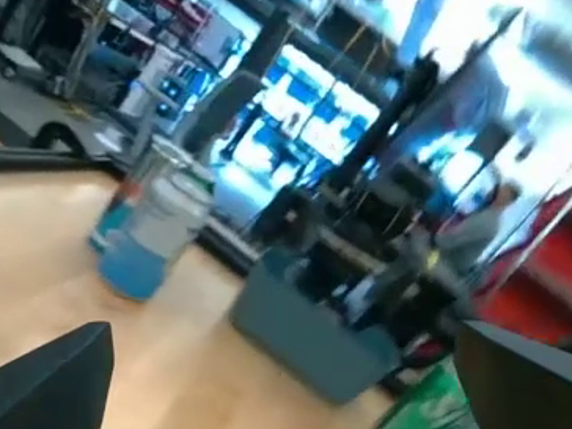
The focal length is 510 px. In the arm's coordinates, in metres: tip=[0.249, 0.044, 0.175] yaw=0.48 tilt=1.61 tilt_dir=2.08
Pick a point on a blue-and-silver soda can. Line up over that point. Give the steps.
Blue-and-silver soda can: pixel (153, 238)
Spot straight below the gripper: below the picture
Error right in the picture ≈ -0.029 m
Error up in the picture ≈ 0.363 m
Picture right, in the arm's axes = (cos(yaw), sin(yaw)) = (cos(0.48), sin(0.48)) = (0.887, 0.462)
Picture up, in the arm's axes = (-sin(yaw), cos(yaw)) = (-0.462, 0.887)
Move = error right × picture right + error up × picture up = -0.029 × (0.887, 0.462) + 0.363 × (-0.462, 0.887) = (-0.193, 0.309) m
New position = tip + move = (0.249, 0.044) + (-0.193, 0.309) = (0.056, 0.353) m
Length of the move = √((-0.193)² + 0.309²) = 0.364 m
Lined up before the move (within 0.02 m)? 0.364 ≥ 0.02, so no
